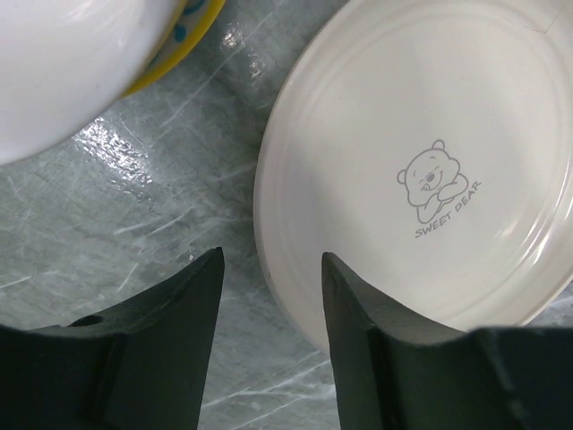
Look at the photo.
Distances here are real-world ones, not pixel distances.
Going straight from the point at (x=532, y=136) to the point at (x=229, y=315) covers 19.2 cm.
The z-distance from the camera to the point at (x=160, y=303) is 8.8 cm.
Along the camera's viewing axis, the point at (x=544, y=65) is 16.6 cm out.
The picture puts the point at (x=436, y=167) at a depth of 17.8 cm.
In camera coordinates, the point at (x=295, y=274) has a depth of 17.4 cm.
